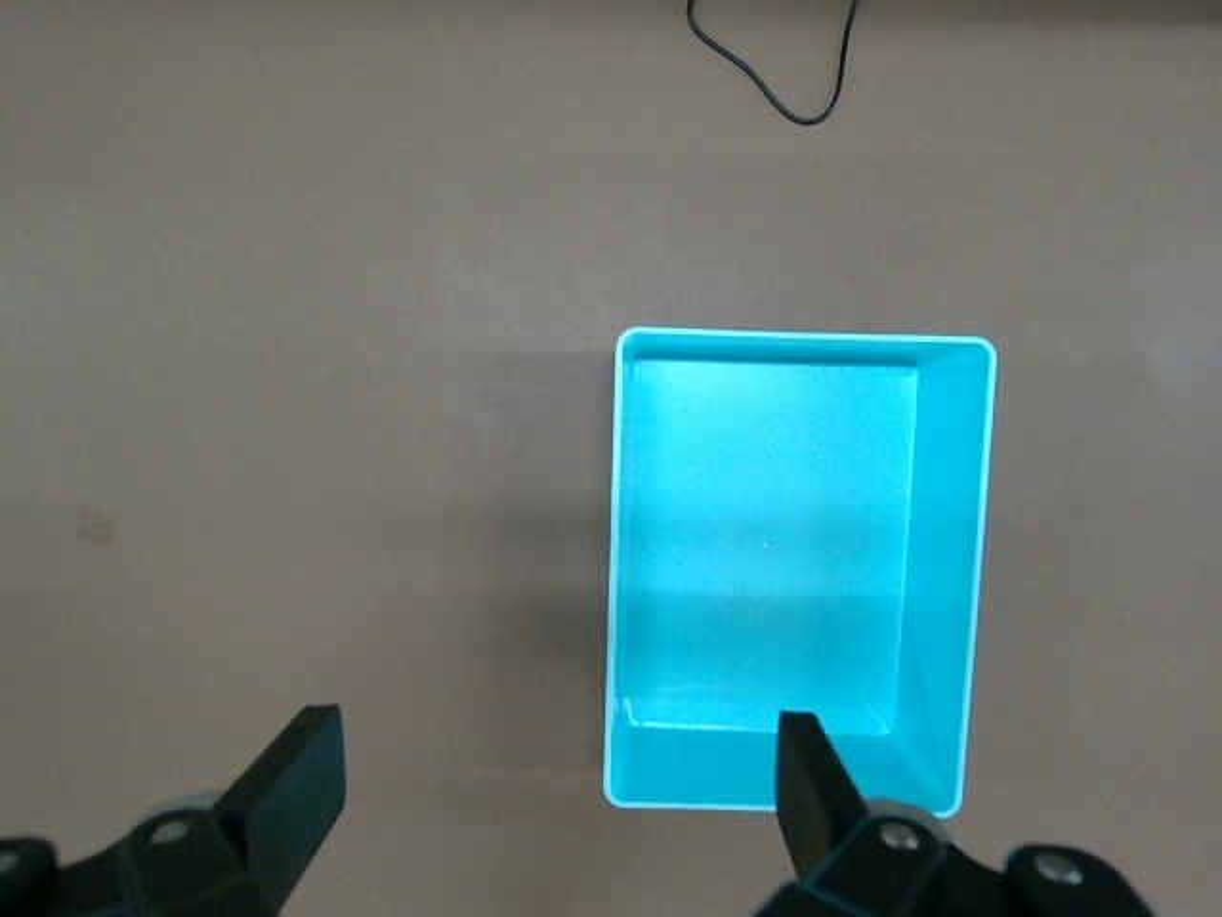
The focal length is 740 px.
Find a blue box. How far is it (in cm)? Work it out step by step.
Pixel: (799, 476)
Opposite edges: (611, 566), (978, 577)
Size in pixels = √((978 - 611)² + (577 - 566)²) = 367 px
True size ≈ 25.6 cm
Distance from the camera = focal length × true size / size in pixels = 740 × 25.6 / 367 = 51.6 cm
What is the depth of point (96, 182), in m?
0.56
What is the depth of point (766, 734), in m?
0.59
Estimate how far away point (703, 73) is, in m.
0.55
